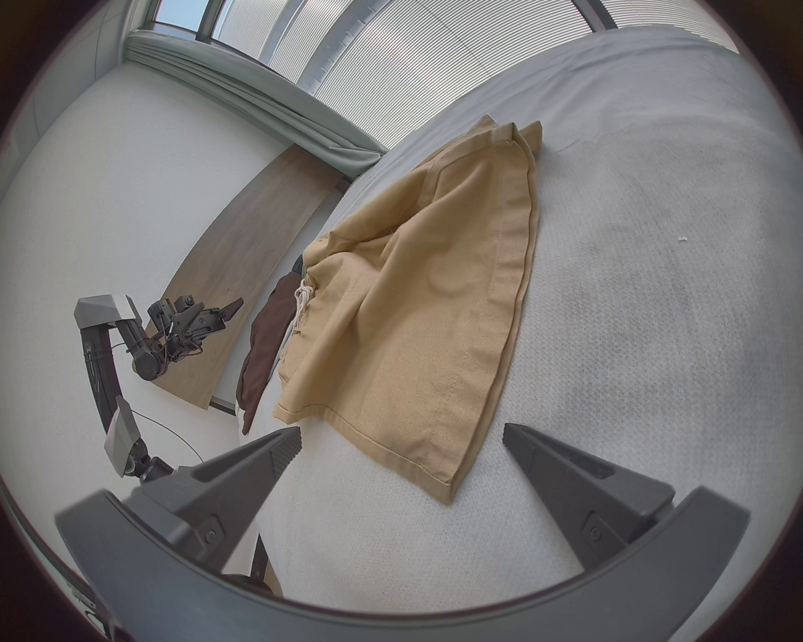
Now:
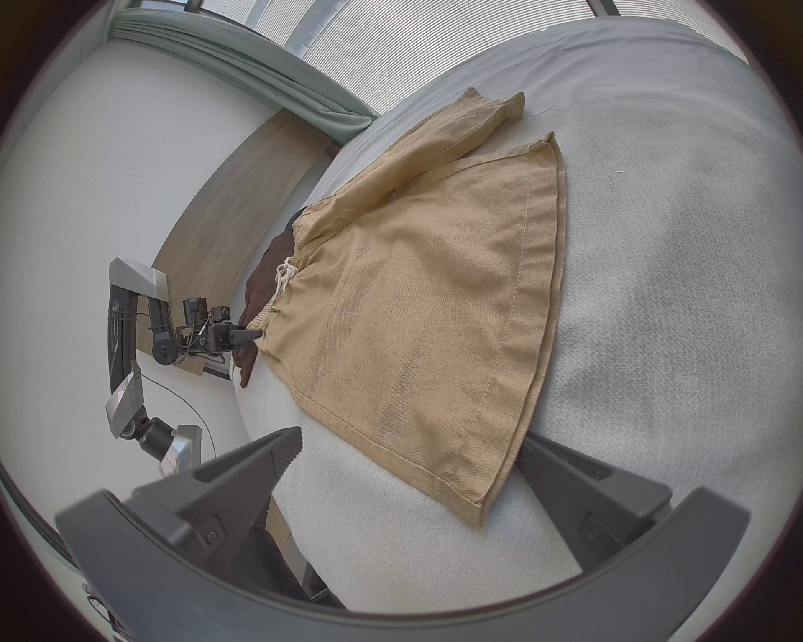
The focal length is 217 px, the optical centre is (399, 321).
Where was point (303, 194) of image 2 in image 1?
[314, 228]
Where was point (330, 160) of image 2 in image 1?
[341, 194]
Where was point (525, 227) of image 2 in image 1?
moved
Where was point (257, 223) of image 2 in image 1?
[267, 259]
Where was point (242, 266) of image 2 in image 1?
[251, 301]
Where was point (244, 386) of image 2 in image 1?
[245, 433]
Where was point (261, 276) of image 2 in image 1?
[265, 319]
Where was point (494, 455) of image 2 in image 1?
moved
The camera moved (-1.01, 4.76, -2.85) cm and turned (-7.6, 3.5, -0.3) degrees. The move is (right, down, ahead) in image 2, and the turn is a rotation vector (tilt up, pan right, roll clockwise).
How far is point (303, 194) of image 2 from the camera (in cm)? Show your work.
Same point in image 1: (314, 228)
Lens distortion: too large to triangulate
Depth by eye ≈ 101.9 cm
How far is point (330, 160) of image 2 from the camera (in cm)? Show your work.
Same point in image 1: (341, 194)
Lens distortion: too large to triangulate
Depth by eye ≈ 111.3 cm
